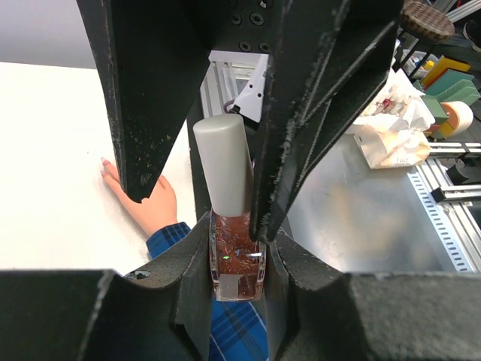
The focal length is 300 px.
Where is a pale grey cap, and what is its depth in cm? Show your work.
Location: (224, 177)
Opposite edges: (216, 116), (236, 216)
Apparent size = √((236 − 216)² + (216 − 116)²) = 102 px
Physical size ≈ 3.5 cm
Distance = focal length × physical size ÷ apparent size = 300 × 3.5 ÷ 102 = 10.3 cm
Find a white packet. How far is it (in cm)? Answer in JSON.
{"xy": [391, 144], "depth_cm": 62.7}
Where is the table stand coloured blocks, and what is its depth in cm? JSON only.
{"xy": [451, 74], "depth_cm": 204.2}
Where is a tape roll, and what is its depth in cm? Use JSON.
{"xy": [460, 116], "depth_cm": 184.2}
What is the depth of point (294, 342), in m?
0.065
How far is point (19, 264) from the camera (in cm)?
40.5
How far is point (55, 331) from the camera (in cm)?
3.0
